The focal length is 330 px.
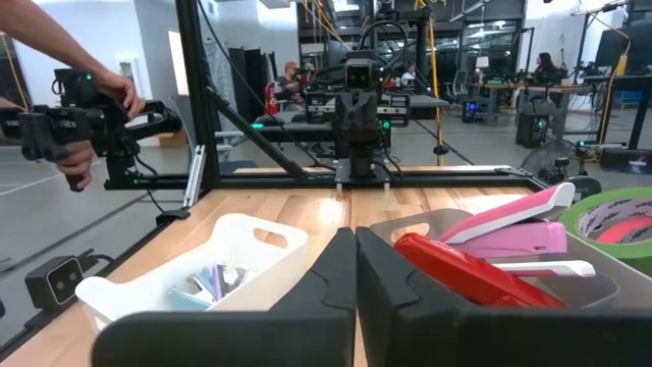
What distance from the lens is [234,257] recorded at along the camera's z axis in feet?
1.379

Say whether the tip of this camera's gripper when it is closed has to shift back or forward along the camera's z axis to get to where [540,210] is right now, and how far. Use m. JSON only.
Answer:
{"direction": "forward", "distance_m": 0.184}

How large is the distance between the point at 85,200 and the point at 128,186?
264.7 cm

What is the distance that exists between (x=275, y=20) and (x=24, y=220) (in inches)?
161.61

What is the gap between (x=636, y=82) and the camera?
3.303m

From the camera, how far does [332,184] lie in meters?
0.770

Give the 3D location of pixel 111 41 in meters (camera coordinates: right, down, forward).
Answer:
(-2.607, -1.765, 3.997)

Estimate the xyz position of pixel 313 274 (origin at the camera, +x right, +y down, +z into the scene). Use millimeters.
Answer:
(-2, 19, 71)

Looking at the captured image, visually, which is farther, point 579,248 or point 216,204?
point 216,204

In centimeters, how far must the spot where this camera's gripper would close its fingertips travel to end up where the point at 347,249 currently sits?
2.3

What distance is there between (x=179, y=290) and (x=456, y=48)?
564.1 centimetres

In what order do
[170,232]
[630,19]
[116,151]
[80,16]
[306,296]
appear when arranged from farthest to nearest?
[80,16]
[630,19]
[116,151]
[170,232]
[306,296]

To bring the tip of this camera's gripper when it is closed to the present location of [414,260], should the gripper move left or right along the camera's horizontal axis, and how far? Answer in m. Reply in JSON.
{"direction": "right", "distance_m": 0.084}

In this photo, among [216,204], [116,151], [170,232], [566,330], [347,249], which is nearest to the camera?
[566,330]

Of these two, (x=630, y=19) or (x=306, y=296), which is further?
(x=630, y=19)

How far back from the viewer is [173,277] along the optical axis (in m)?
0.370

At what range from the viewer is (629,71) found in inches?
134.92

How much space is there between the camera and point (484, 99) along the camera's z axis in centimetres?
506.4

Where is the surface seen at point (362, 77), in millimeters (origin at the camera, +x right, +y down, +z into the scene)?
(65, -188, 578)

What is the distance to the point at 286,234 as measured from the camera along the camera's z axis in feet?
1.266

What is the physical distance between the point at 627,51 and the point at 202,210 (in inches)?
179.15

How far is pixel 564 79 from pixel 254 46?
4.387 metres

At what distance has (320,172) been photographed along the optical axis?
81.9 centimetres

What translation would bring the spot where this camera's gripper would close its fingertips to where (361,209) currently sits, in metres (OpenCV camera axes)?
(0.060, 0.027, 0.532)

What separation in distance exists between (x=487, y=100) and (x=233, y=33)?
408.0 centimetres

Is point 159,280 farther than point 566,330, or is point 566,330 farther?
point 159,280

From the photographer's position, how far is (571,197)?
287 mm
